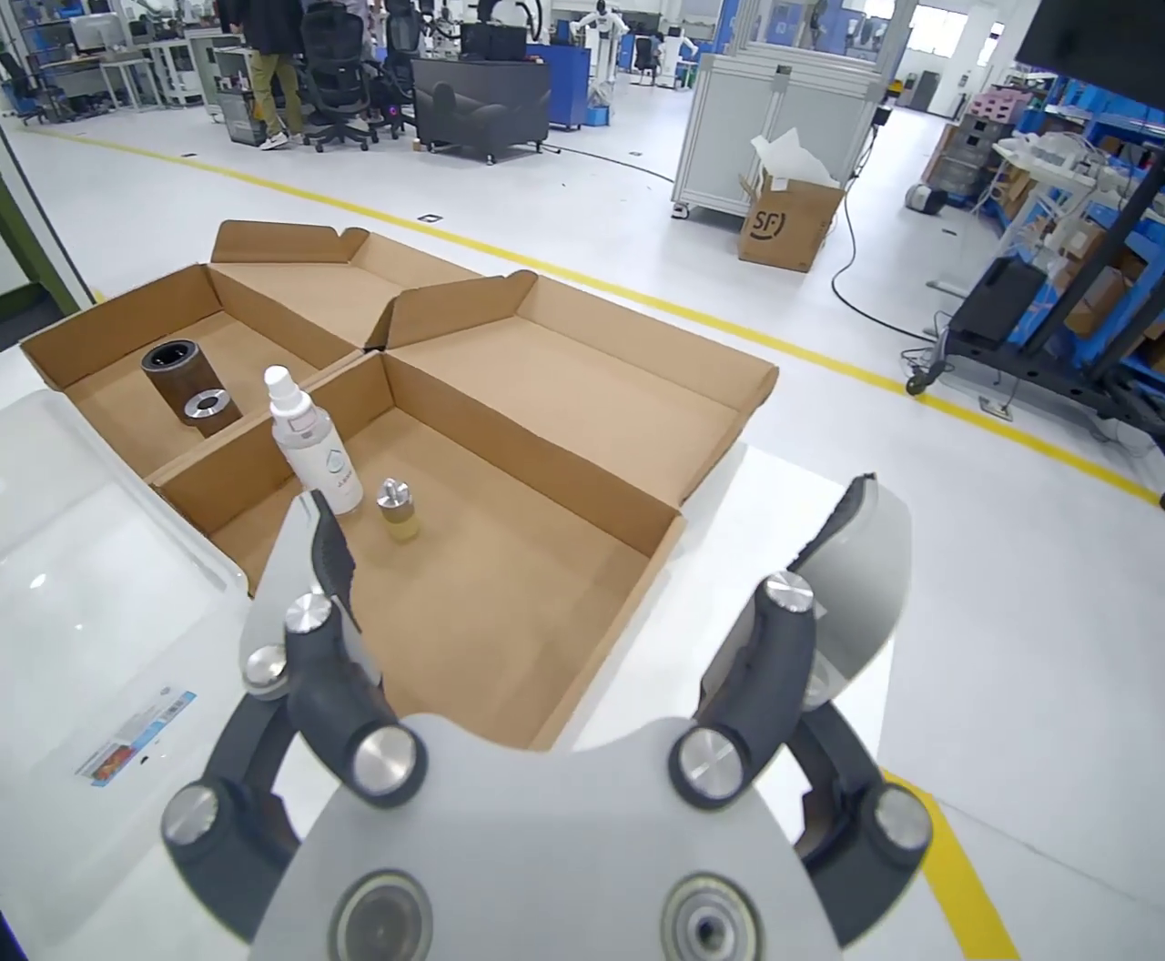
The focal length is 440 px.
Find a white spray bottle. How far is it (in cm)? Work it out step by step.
Position in the image: (309, 446)
Opposite edges: (281, 453), (335, 426)
Size in the image = sqrt((335 - 281)**2 + (453 - 426)**2) = 60 px
Physical size ~ 4.1 cm
Distance = focal length * physical size / size in the image = 440 * 4.1 / 60 = 30.1 cm
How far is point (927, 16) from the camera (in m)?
3.94
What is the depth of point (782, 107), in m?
1.81
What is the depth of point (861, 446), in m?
1.30
